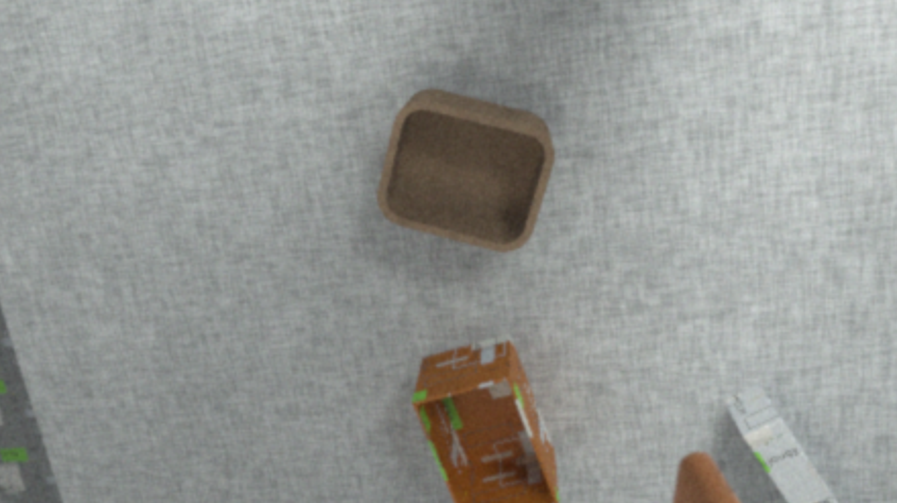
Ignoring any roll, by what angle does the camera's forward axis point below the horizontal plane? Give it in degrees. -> Approx. 69°.
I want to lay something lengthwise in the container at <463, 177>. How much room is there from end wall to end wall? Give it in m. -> Approx. 0.082 meters.
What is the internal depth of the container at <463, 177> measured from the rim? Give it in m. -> Approx. 0.042 meters.
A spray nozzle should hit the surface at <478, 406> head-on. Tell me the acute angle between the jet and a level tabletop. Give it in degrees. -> Approx. 90°.
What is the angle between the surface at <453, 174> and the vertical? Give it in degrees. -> Approx. 90°.
